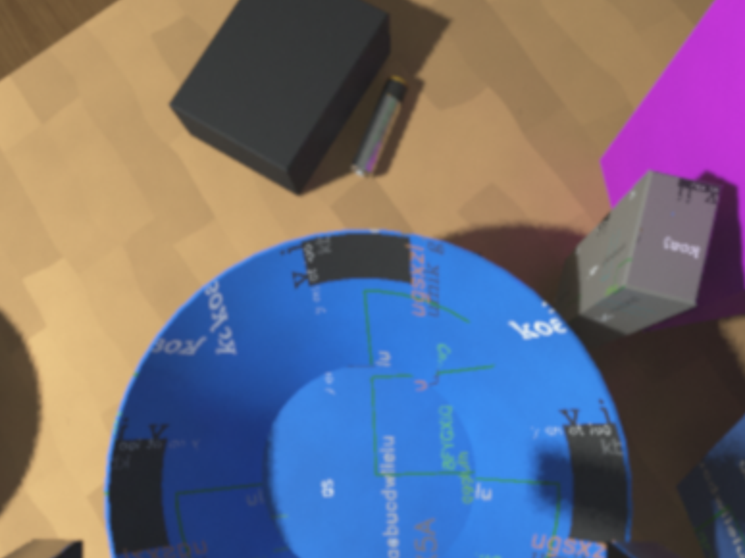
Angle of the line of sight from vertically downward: 14 deg
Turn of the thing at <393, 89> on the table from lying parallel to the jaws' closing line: 68 deg
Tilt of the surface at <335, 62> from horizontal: 0 deg
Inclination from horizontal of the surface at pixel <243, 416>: 51 deg
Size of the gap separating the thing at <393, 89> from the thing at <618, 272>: 8.9 cm
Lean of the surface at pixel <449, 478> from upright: 90 deg
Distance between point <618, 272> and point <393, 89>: 14.2 cm
